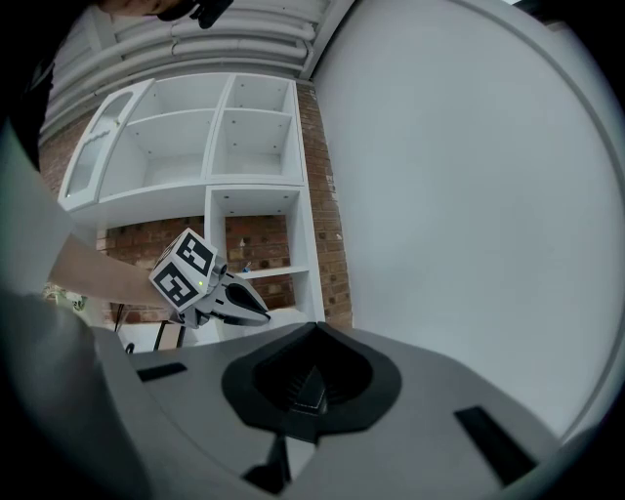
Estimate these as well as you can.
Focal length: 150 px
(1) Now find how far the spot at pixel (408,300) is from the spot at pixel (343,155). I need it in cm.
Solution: 77.3 centimetres.
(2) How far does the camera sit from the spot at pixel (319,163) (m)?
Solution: 0.827 metres.
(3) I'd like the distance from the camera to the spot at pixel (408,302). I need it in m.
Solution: 0.467 metres.
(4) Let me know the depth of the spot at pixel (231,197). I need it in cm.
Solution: 39.9 centimetres.
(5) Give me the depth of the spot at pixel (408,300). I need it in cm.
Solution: 46.7 centimetres.
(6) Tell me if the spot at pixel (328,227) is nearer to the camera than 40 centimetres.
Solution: No.
